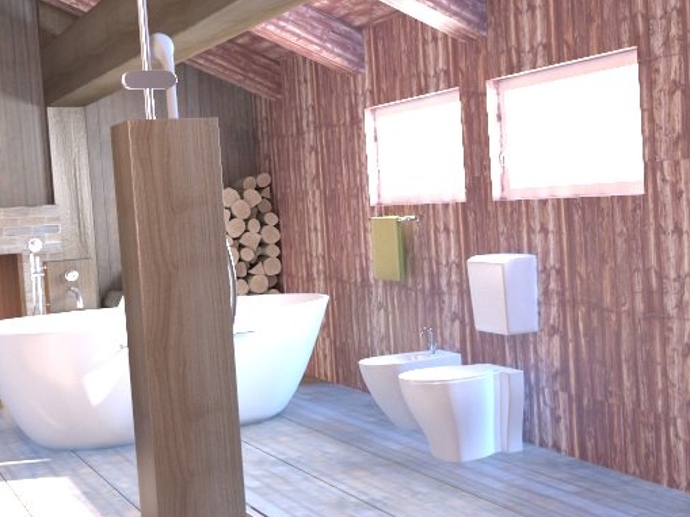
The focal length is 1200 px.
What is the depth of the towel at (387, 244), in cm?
686.2
